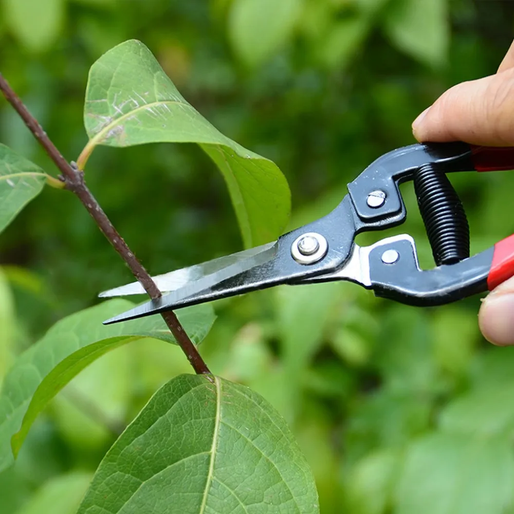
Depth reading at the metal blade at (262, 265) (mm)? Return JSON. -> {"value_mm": 303}
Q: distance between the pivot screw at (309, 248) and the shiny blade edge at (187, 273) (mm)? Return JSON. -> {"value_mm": 41}
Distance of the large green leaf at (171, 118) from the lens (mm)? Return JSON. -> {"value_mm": 275}
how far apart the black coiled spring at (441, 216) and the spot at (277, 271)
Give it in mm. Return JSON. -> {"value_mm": 54}
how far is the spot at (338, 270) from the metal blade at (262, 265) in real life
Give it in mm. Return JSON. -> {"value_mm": 24}
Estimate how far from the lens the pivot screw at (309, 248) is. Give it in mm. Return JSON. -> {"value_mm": 304}
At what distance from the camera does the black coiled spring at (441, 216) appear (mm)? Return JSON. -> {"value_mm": 297}
